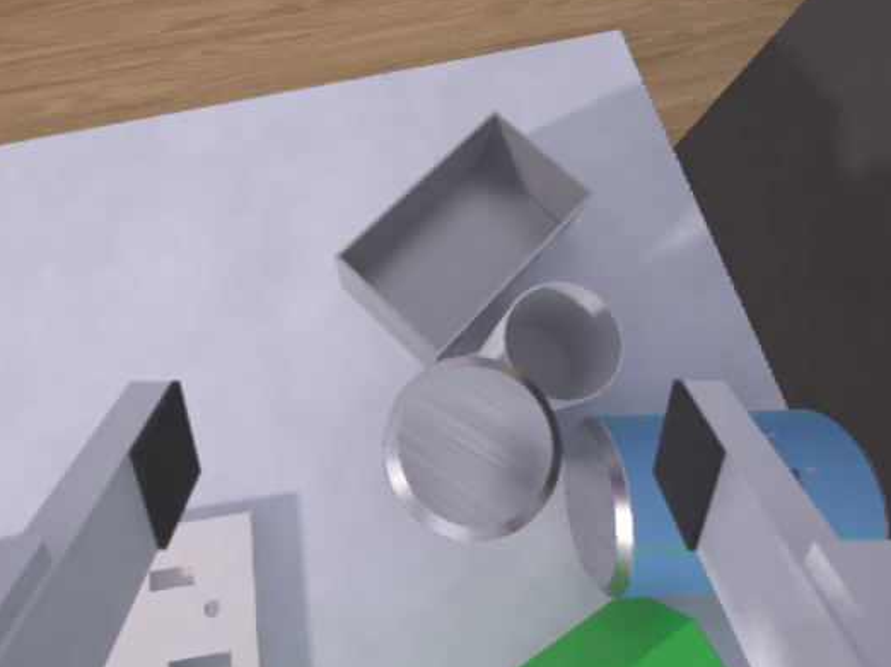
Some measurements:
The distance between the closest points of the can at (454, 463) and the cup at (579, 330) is 0.012 m.
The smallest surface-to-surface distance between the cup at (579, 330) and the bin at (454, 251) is 0.009 m.
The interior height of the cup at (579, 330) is 0.069 m.
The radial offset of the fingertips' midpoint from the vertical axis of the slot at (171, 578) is 0.115 m.
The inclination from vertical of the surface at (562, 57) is 90°.
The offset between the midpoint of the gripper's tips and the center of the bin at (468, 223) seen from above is 0.111 m.
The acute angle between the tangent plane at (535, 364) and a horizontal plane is 0°.
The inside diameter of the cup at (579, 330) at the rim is 0.049 m.
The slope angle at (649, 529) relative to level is 13°.
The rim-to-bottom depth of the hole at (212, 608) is 0.003 m.
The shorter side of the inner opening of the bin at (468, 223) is 0.064 m.
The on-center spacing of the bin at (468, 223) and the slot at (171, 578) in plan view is 0.208 m.
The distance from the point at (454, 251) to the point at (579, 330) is 0.084 m.
